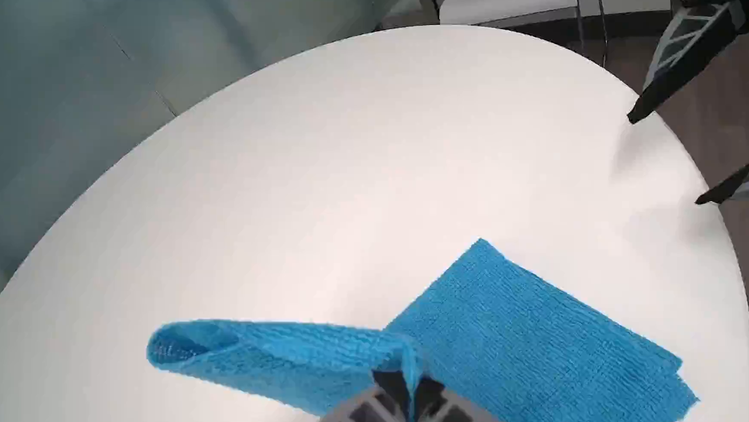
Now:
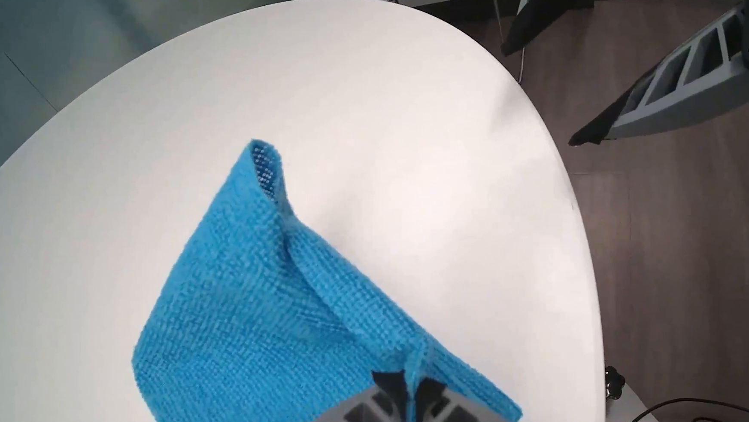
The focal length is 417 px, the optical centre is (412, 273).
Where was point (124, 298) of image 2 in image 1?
[306, 272]
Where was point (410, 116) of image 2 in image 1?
[563, 132]
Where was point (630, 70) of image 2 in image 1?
[709, 97]
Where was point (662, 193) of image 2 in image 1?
[741, 220]
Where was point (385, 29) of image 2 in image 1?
[522, 55]
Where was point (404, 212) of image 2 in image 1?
[571, 210]
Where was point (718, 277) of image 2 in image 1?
out of view
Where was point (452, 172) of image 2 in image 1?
[610, 180]
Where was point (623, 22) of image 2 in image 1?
hidden
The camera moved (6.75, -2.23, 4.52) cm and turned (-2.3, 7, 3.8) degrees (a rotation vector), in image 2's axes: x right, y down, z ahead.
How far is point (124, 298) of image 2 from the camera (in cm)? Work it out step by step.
In image 1: (306, 272)
Lens distortion: too large to triangulate
Depth by eye ≈ 24.7 cm
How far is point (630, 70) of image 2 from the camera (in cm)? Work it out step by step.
In image 1: (709, 97)
Lens distortion: too large to triangulate
Depth by eye ≈ 132.7 cm
